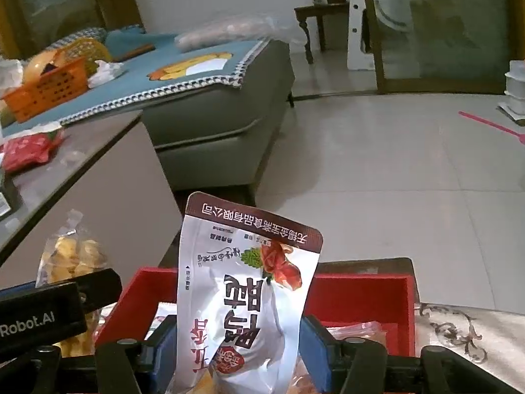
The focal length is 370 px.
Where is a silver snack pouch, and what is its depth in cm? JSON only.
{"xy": [248, 263], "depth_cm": 14.7}
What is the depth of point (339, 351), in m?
0.098
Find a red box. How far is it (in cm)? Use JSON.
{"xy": [338, 298], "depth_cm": 33.3}
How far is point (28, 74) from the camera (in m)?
0.962
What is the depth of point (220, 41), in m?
1.038
